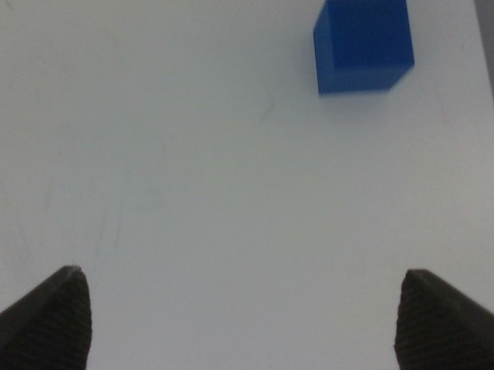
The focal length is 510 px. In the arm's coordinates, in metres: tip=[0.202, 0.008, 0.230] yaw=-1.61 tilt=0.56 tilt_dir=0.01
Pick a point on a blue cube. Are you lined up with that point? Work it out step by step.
Blue cube: at (361, 32)
Spot straight below the gripper: (236, 284)
Gap right in the picture ≈ 0.074 m
Gap up in the picture ≈ 0.151 m
Picture right, in the arm's axes = (cos(yaw), sin(yaw)) = (cos(-1.61), sin(-1.61)) = (-0.039, -0.999)
Picture up, in the arm's axes = (-sin(yaw), cos(yaw)) = (0.999, -0.039)
Move = gap right × picture right + gap up × picture up = 0.074 × (-0.039, -0.999) + 0.151 × (0.999, -0.039) = (0.148, -0.080) m
Goal = tip + move = (0.202, 0.008) + (0.148, -0.080) = (0.350, -0.072) m
Length of the move = √(0.148² + (-0.080)²) = 0.168 m
Lined up (within 0.02 m)? 0.168 ≥ 0.02, so no
